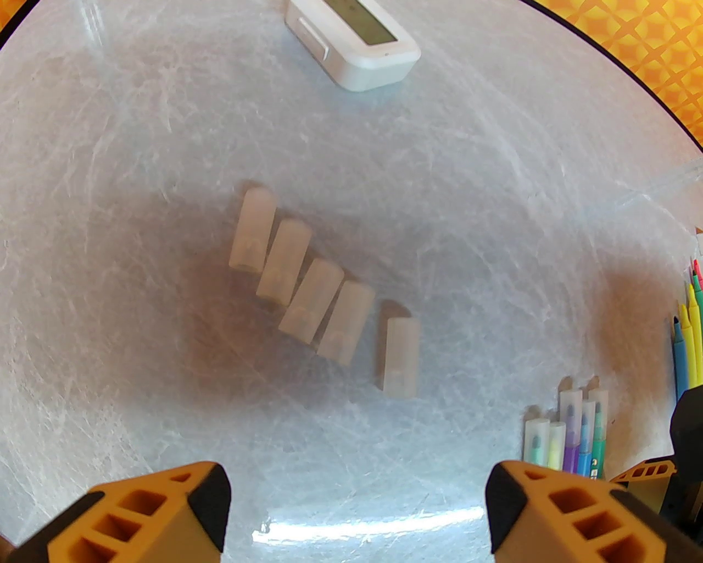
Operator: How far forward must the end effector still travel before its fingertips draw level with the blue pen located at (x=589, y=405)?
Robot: About 2.9 in.
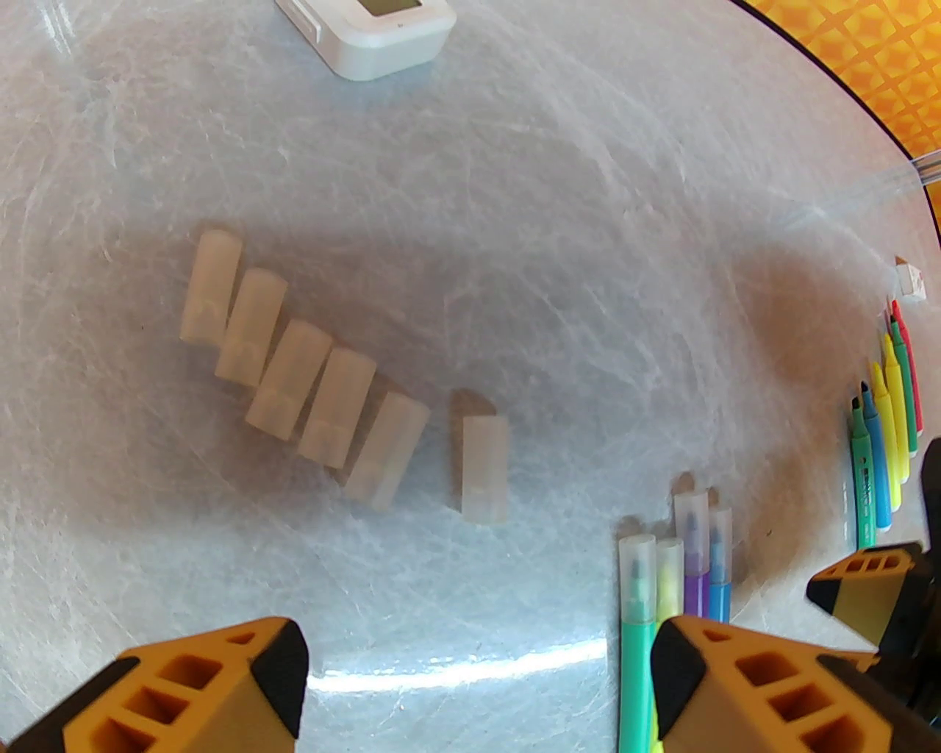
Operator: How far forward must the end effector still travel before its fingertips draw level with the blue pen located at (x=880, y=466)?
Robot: About 4.9 in.
